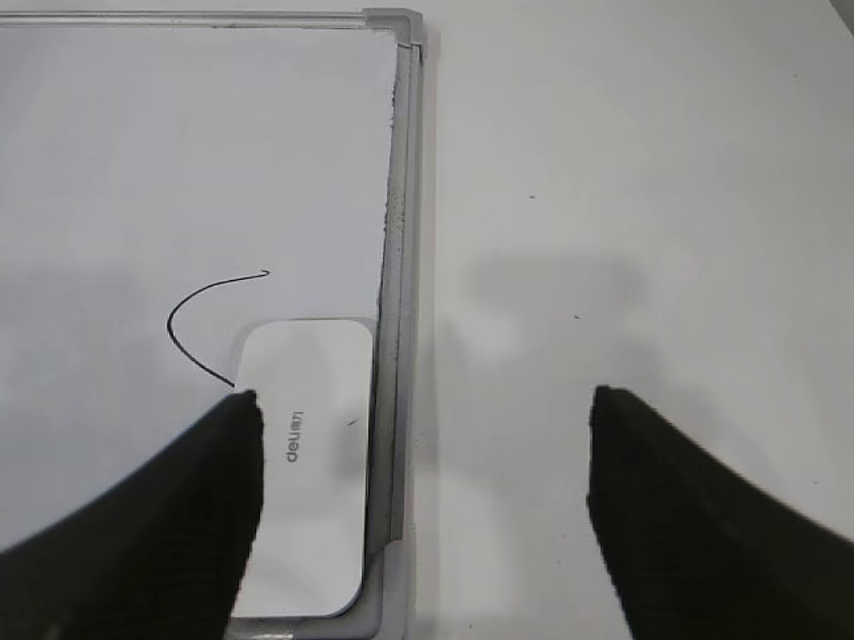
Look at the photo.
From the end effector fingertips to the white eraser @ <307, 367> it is 18.8 cm.
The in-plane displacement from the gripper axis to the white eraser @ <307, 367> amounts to 5.1 cm left and 8.1 cm down.
